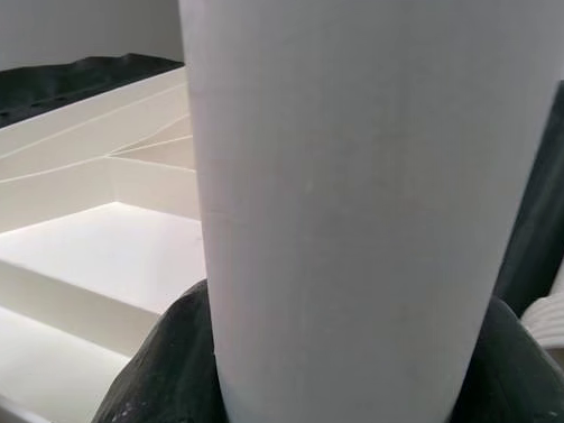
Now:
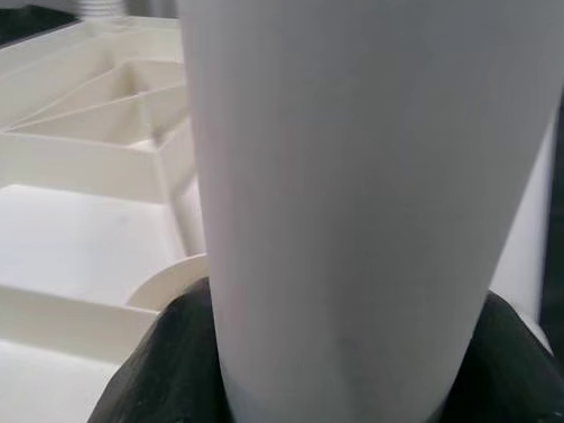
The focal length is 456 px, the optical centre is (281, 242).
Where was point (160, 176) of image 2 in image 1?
hidden
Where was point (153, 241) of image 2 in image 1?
hidden
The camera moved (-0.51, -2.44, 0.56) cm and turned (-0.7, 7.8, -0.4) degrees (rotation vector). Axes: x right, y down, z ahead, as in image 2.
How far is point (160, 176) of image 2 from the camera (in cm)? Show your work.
Same point in image 1: hidden, so can't triangulate
Depth by eye ≈ 23.5 cm
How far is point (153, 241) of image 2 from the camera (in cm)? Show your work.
Same point in image 1: hidden, so can't triangulate
Depth by eye ≈ 21.4 cm
